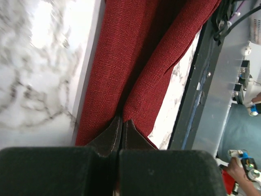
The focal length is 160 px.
The range from the camera to the napkin at (134, 61) is fourteen centimetres.
The camera sees point (140, 9) at a depth of thirteen centimetres.
Measured from the camera, point (129, 110) is thirteen centimetres away.
The camera sees point (137, 98) at a depth of thirteen centimetres.
The distance between the lens and point (250, 154) is seventy-eight centimetres.
The depth gap between point (92, 8) and the farther point (181, 97) is sixteen centimetres.
The estimated depth of point (247, 159) from the camera is seventy-three centimetres.
The Euclidean distance from the napkin at (134, 61) to point (92, 8) measures five centimetres.
